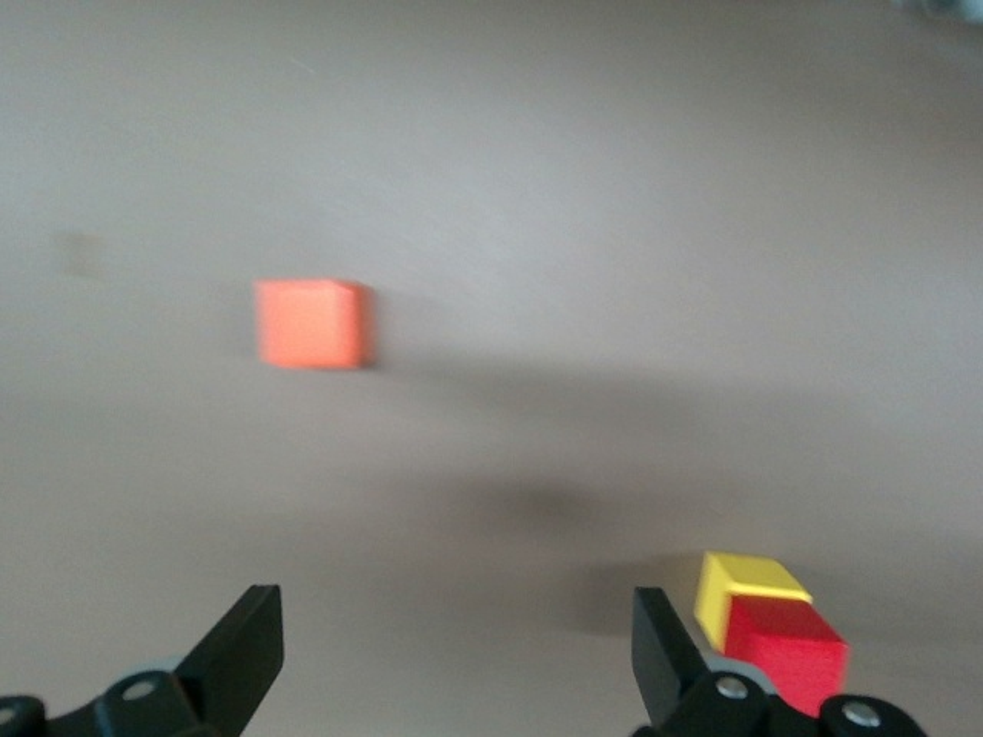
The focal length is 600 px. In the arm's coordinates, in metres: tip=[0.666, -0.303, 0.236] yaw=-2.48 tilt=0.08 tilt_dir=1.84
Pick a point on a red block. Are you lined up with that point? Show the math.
Red block: at (779, 636)
Spot straight below the gripper: (492, 409)
Gap right in the picture: about 0.158 m
Gap up in the picture: about -0.106 m
Picture right, in the arm's axes = (cos(yaw), sin(yaw)) = (cos(-2.48), sin(-2.48)) = (-0.789, -0.614)
Picture up, in the arm's axes = (-sin(yaw), cos(yaw)) = (0.614, -0.789)
Move = gap right * picture right + gap up * picture up = 0.158 * (-0.789, -0.614) + (-0.106) * (0.614, -0.789) = (-0.190, -0.013) m
Goal = tip + move = (0.666, -0.303) + (-0.190, -0.013) = (0.476, -0.316) m
Length of the move = sqrt((-0.190)^2 + (-0.013)^2) = 0.190 m
Lined up (within 0.02 m)? 0.190 >= 0.02, so no
